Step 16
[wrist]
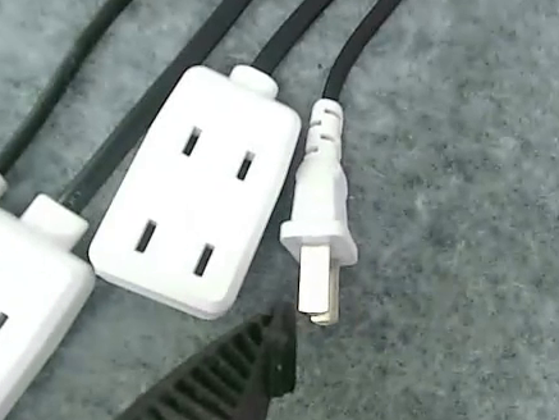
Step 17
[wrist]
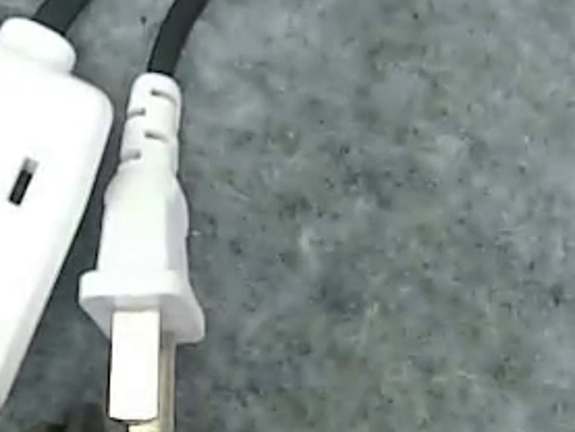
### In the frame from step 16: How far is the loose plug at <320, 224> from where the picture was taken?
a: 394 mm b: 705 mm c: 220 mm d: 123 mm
d: 123 mm

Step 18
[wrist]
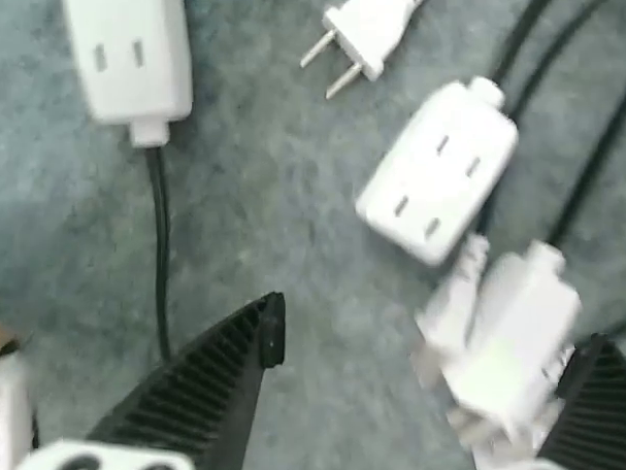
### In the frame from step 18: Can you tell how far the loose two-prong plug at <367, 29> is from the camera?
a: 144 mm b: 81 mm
a: 144 mm

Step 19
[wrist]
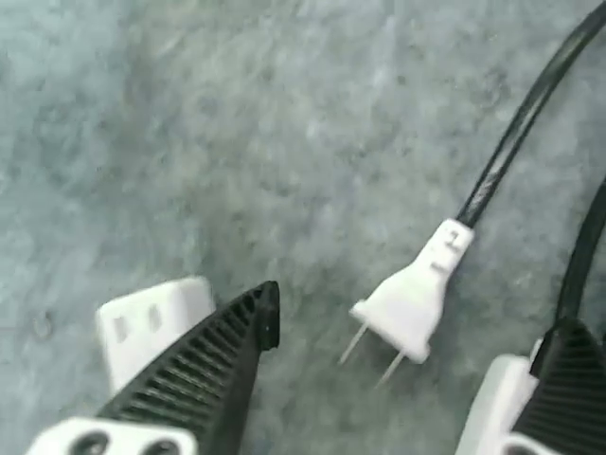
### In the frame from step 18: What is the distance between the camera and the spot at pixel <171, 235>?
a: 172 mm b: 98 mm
a: 172 mm

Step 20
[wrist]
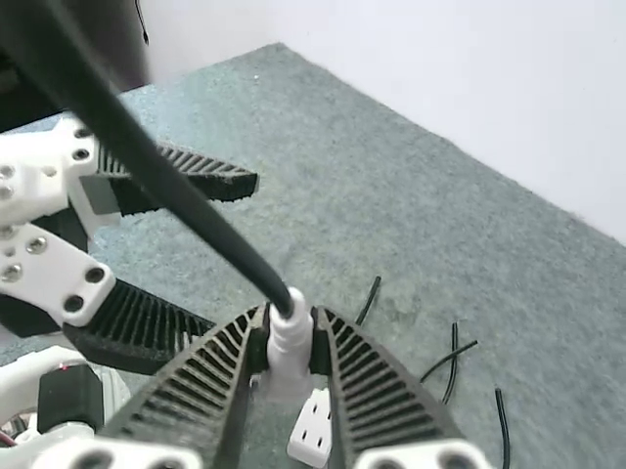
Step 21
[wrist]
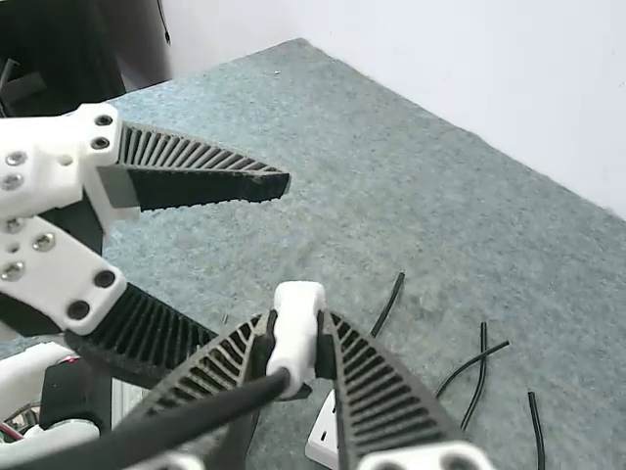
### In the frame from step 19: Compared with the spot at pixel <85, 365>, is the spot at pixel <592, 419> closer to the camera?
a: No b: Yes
b: Yes

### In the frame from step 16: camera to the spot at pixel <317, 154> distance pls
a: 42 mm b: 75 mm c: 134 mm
c: 134 mm

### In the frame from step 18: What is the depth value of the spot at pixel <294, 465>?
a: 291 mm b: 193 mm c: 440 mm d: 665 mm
b: 193 mm

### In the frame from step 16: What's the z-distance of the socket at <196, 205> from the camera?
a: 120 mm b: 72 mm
a: 120 mm

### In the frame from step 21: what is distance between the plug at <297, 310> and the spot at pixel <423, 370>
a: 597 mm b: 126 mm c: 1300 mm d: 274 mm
d: 274 mm

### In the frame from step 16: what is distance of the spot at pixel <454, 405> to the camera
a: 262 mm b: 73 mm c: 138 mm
c: 138 mm

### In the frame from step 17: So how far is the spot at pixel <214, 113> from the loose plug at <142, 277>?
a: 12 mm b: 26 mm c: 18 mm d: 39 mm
d: 39 mm

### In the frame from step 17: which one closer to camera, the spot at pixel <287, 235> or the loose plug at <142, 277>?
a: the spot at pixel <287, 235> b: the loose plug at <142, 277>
b: the loose plug at <142, 277>

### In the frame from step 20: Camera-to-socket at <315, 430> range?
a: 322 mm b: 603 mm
a: 322 mm

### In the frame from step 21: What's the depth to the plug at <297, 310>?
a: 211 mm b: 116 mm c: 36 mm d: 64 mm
b: 116 mm

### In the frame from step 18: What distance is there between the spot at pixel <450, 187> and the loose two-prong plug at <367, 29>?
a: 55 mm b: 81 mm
a: 55 mm

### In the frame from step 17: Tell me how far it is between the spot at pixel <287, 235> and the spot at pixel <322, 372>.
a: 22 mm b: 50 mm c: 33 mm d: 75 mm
a: 22 mm

